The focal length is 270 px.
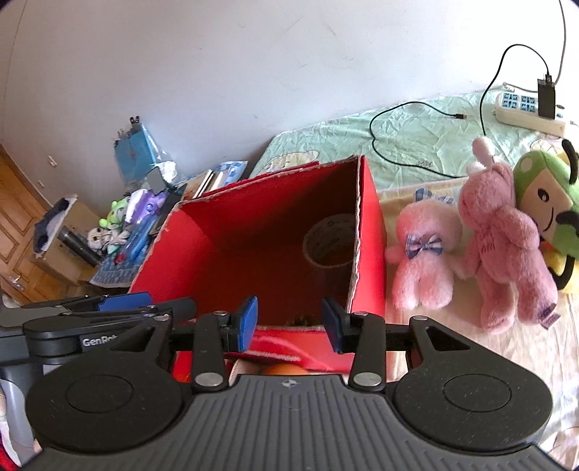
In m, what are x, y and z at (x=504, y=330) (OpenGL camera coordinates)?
(0.208, -0.093, -0.187)

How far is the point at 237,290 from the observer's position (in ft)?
1.324

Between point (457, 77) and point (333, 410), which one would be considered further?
point (457, 77)

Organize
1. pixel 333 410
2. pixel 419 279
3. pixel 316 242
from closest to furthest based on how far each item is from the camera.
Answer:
pixel 333 410
pixel 419 279
pixel 316 242

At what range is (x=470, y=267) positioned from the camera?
228 mm

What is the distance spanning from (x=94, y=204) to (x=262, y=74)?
139.8 cm

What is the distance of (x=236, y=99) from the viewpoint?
0.678 metres

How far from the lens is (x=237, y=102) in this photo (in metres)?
0.684

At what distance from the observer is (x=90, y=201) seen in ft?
4.461

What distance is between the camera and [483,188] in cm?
19.2

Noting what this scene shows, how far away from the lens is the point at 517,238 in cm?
16.0

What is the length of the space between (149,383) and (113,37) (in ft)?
3.244

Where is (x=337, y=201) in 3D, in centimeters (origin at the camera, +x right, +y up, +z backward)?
(5.7, 4.0, -32.4)

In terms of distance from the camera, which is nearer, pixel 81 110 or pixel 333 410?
pixel 333 410

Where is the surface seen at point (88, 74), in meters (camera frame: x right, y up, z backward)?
(-0.767, 0.605, -0.664)

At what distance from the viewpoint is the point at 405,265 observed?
0.865ft

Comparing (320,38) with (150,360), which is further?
(320,38)

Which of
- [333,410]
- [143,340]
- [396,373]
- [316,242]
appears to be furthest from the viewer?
[316,242]

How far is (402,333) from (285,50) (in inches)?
25.96

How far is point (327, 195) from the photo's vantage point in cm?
32.3

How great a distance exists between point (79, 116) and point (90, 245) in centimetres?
58.1

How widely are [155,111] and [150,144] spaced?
4.71 inches

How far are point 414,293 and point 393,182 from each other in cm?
21.5
